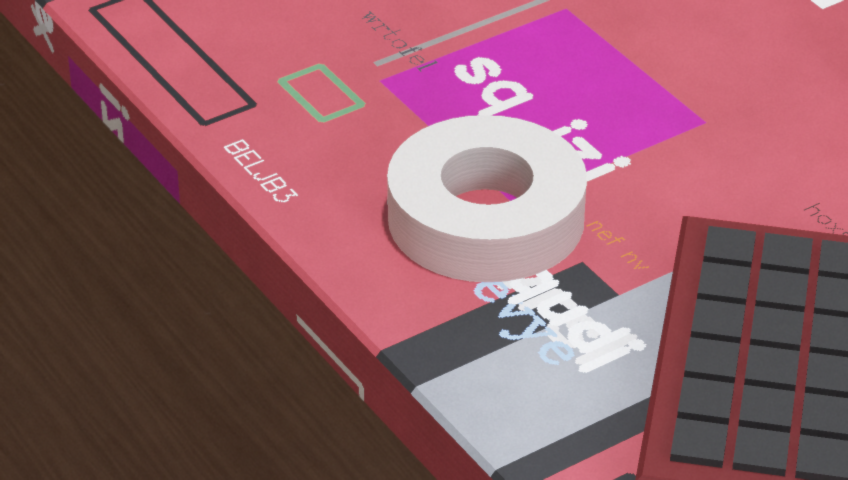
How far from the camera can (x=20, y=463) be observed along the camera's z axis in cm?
207.9

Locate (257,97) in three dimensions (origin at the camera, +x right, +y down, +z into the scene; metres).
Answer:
(-0.061, -0.053, 0.950)

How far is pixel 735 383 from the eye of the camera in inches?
31.97

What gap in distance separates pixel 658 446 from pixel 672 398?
2.2 centimetres

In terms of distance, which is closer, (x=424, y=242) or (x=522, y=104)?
(x=424, y=242)

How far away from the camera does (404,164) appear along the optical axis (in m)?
0.89

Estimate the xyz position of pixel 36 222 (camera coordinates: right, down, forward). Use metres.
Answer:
(-0.348, -0.016, 2.313)

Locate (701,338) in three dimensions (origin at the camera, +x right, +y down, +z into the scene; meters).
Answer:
(0.089, 0.032, 0.828)

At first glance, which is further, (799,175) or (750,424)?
(799,175)

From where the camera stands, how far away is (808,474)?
30.63 inches

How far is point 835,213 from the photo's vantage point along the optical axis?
0.90 metres

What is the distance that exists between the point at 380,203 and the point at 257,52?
0.334 ft

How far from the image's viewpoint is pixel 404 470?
2074mm

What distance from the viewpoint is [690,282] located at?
33.44 inches

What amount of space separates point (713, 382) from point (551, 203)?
9.9 cm

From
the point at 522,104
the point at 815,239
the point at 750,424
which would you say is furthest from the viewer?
the point at 522,104

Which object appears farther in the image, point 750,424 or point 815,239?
point 815,239

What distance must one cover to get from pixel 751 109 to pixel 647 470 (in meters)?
0.21

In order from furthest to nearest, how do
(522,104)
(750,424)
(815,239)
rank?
(522,104) > (815,239) > (750,424)

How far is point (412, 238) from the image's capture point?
0.87 m

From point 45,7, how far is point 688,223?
0.28m

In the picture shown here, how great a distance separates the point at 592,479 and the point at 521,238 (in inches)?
3.89

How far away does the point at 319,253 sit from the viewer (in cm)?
88.2
